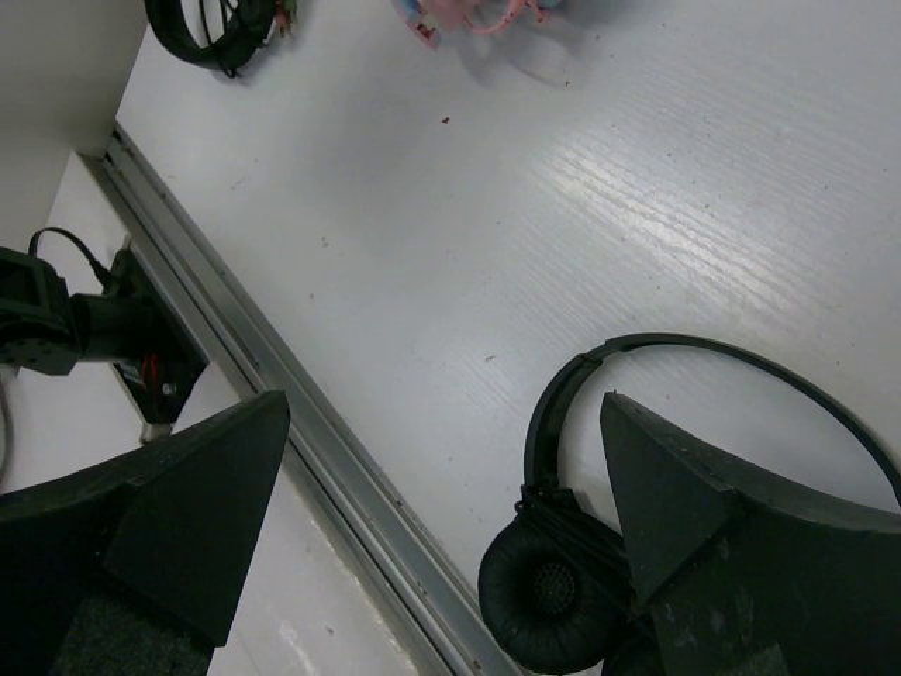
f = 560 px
Question: How much more forward travel do the fingers need to be level with the metal rail located at [354, 486] (cm)? A rough figure will do. Number only.
Answer: 8

Question: Need the left-right offset of the metal rail located at [354, 486] wrt the fingertips. [cm] A rough figure will do.
Answer: left: 7

Question: Is 9 cm more than the distance from the fingertips to the black headphones located at [556, 592]?
Answer: no

